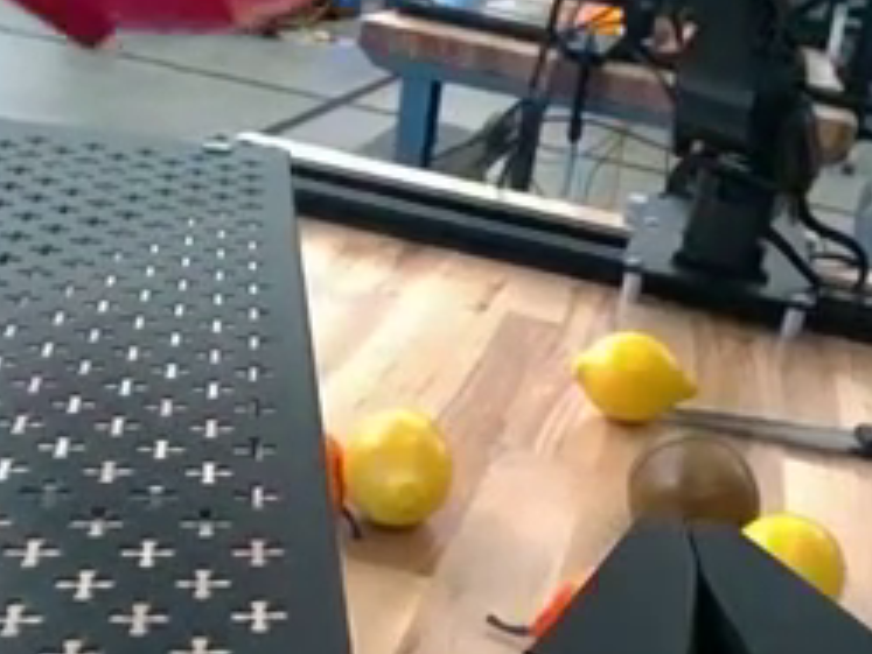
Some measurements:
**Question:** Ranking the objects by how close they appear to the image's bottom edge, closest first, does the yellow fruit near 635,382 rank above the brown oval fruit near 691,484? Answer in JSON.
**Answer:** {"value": "no"}

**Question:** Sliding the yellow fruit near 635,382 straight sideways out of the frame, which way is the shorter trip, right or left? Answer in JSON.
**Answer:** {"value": "right"}

